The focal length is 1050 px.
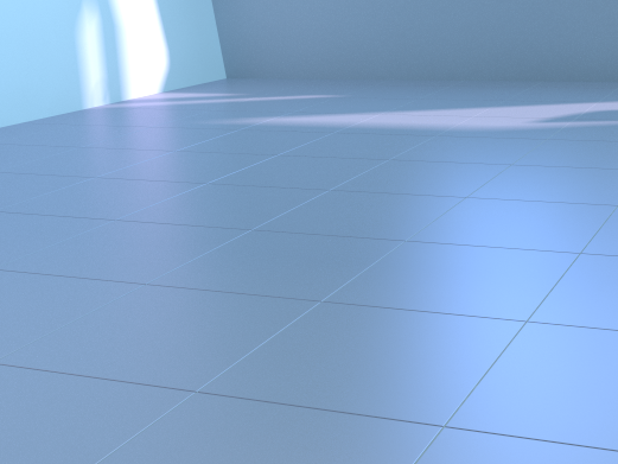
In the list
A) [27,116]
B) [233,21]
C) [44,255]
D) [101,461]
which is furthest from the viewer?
[233,21]

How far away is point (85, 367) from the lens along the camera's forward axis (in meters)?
1.56

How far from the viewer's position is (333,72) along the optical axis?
4857 millimetres

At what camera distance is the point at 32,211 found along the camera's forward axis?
2.55m

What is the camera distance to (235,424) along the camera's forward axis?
133 cm

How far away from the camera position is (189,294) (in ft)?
6.08

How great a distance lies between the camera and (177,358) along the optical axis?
1.56 m

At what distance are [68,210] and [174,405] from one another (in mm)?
1235

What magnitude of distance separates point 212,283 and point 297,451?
70cm

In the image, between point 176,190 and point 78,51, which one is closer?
point 176,190

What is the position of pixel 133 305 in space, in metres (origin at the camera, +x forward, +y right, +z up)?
(1.82, -0.30, -0.12)

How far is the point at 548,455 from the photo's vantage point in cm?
119

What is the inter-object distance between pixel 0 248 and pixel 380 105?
204 cm

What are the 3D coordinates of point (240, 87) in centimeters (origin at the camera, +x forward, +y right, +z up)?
(475, -31, 65)

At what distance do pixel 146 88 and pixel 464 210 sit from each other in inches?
101

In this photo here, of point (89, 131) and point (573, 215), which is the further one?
point (89, 131)

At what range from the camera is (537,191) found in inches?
96.7

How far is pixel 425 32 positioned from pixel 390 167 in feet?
6.38

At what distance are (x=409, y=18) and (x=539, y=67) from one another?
62cm

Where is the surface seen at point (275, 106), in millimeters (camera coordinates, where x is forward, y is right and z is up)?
(4094, -128, 489)

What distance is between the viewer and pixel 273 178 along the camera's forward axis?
2770mm

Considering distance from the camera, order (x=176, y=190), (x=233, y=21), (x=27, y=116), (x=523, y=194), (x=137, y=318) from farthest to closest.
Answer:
(x=233, y=21), (x=27, y=116), (x=176, y=190), (x=523, y=194), (x=137, y=318)

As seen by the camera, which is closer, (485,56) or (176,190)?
(176,190)
